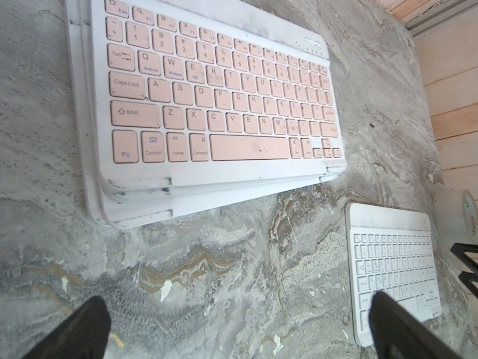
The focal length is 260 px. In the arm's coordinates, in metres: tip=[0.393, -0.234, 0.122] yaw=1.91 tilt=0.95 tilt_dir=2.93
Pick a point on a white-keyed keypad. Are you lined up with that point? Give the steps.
White-keyed keypad: at (394, 266)
Spot straight below the gripper: (146, 274)
Offset right in the image: about 0.334 m
Offset up in the image: about -0.011 m (measured in the arm's xy plane; from this camera angle, the point appears above the landing spot)
Image right, in the arm's axes = (cos(yaw), sin(yaw)) = (cos(1.91), sin(1.91)) = (-0.333, 0.943)
Image up, in the arm's axes = (-sin(yaw), cos(yaw)) = (-0.943, -0.333)
Move = offset right * image right + offset up * image up = 0.334 * (-0.333, 0.943) + (-0.011) * (-0.943, -0.333) = (-0.101, 0.319) m
Goal = tip + move = (0.393, -0.234) + (-0.101, 0.319) = (0.292, 0.085) m
Length of the move = sqrt((-0.101)^2 + 0.319^2) = 0.335 m
Lined up (within 0.02 m)? 0.335 >= 0.02, so no
